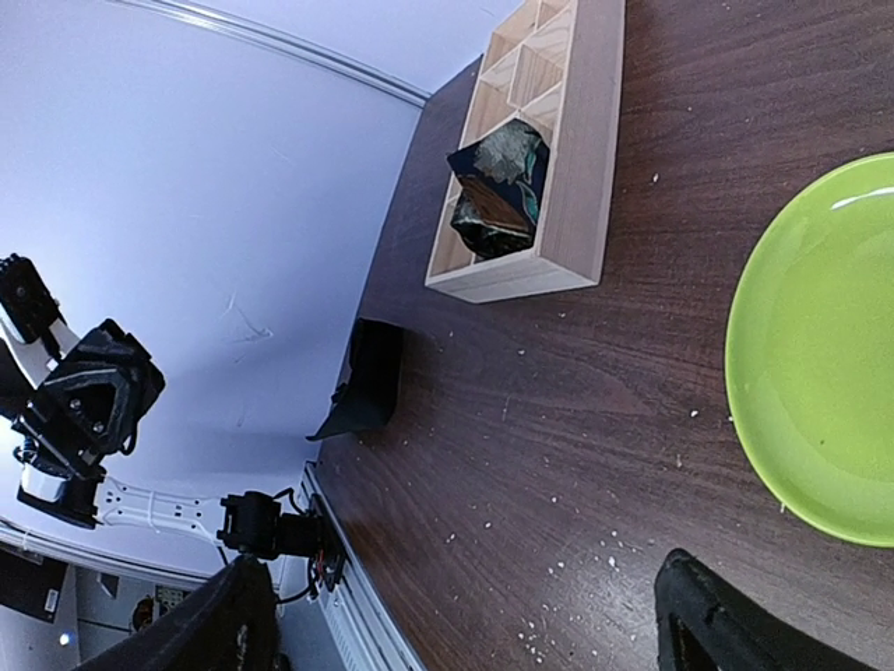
Your fingertips get to the green plate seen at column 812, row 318 if you move the hand 6.0 inches to the right, 1.1 inches up and 3.5 inches forward.
Measured along the approach axis, the fingertips are short of the wooden box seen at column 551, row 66 by 15.3 inches.
Going by the hand-eye camera, the hand must shift toward the wooden box up.
The side-to-side move that centers the gripper on the wooden box is 3.4 inches to the right.
